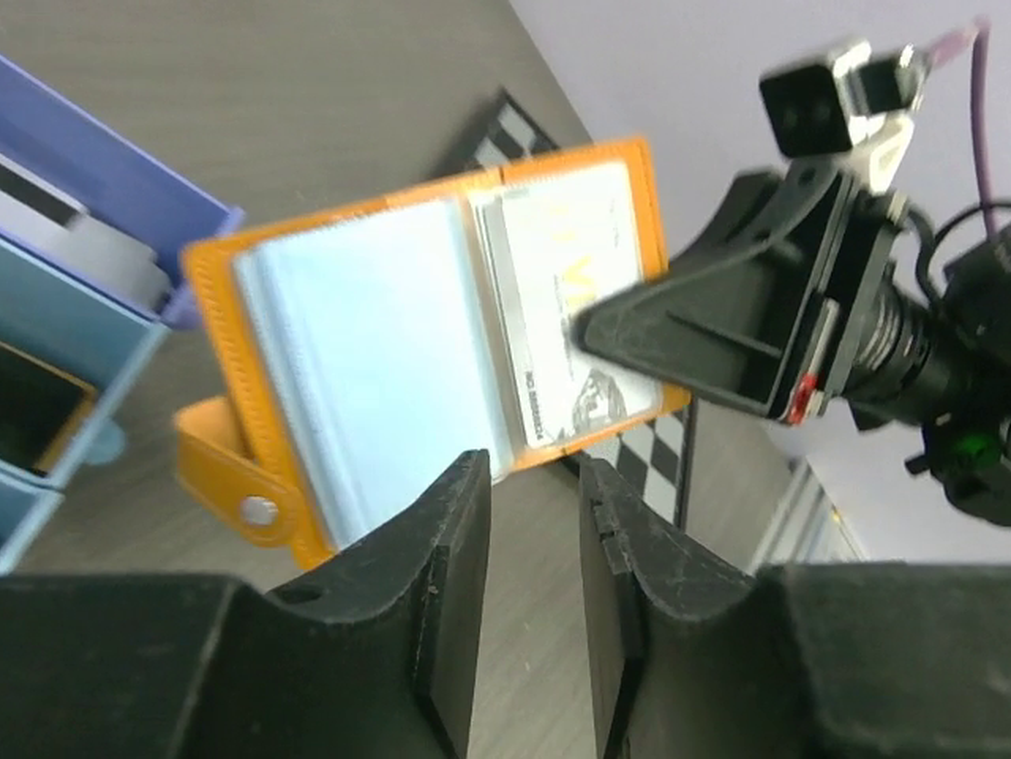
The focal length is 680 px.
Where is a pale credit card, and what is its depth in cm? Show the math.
Position in the image: (569, 214)
Edges: (554, 175), (594, 430)
Apparent span = √((594 − 554)² + (430 − 175)²) = 258 px
True span ≈ 9.0 cm
Distance from the camera = focal length × true span ÷ apparent span = 680 × 9.0 ÷ 258 = 23.7 cm
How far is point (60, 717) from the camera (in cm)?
3.0
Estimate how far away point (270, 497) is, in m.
0.201
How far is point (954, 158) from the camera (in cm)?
62.6
